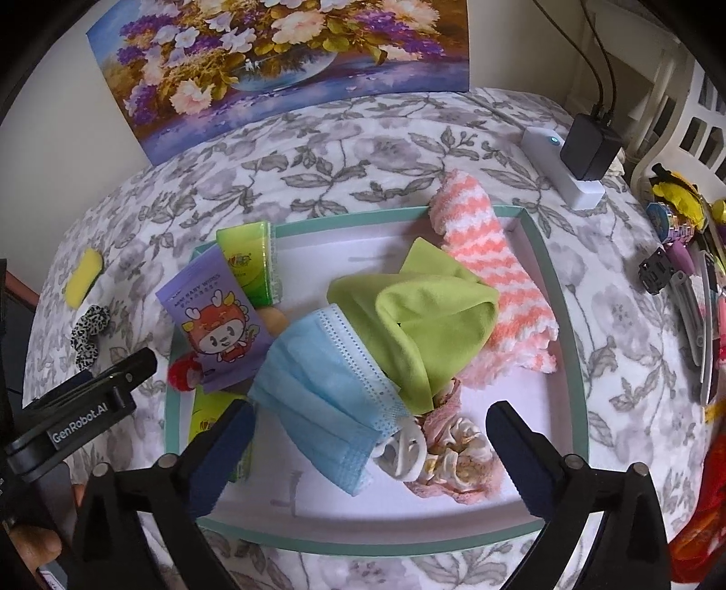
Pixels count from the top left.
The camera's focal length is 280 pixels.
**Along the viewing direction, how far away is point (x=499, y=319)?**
The depth is 143 mm.

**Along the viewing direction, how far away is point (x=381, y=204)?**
The depth is 240 mm.

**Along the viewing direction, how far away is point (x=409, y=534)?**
The depth is 143 mm.

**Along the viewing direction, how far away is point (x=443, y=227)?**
The depth is 165 mm.

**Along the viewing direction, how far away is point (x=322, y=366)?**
The depth is 150 mm.

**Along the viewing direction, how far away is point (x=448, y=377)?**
The depth is 143 mm.

